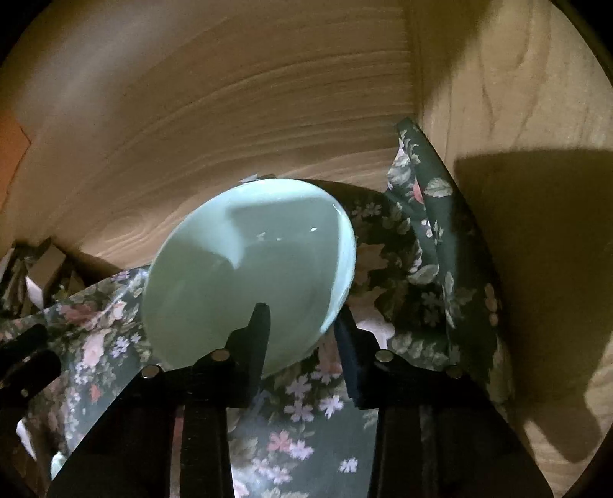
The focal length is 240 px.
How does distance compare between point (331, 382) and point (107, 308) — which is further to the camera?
point (107, 308)

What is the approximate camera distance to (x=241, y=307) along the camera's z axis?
0.553 ft

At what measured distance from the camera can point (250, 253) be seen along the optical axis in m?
0.19

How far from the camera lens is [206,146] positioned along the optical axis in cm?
14.9

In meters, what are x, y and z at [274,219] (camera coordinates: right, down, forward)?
(-0.021, -0.025, 0.178)

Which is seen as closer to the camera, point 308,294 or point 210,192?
point 308,294

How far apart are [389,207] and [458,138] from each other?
0.307 feet

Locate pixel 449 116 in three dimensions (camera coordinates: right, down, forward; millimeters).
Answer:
(80, -73, 92)

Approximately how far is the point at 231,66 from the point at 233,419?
21.8 centimetres

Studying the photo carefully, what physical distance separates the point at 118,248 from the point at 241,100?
8.73 inches

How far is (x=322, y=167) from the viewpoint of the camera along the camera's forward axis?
17.2cm

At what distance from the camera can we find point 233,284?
182mm

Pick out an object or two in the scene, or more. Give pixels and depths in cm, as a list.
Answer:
- pale green bowl [245,264]: 18.9 cm
- flowered cloth [299,428]: 10.5 cm

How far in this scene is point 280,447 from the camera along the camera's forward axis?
100 mm

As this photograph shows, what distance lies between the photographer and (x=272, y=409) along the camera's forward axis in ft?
0.38

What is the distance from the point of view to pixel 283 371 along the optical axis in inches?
5.08

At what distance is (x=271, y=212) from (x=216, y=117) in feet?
0.27

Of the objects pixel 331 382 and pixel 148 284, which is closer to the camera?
pixel 331 382
